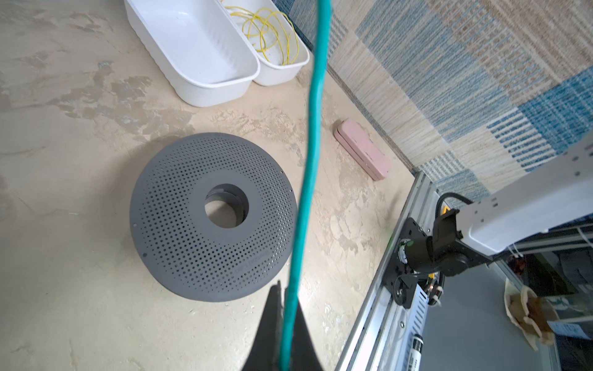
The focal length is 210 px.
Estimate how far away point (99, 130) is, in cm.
29.0
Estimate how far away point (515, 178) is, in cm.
52.8
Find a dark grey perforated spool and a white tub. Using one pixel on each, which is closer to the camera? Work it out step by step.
Dark grey perforated spool: pixel (213, 263), depth ≈ 22.7 cm
White tub: pixel (202, 53), depth ≈ 43.0 cm
Compare the depths: 22.7 < 43.0
Closer: dark grey perforated spool
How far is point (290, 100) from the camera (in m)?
0.502
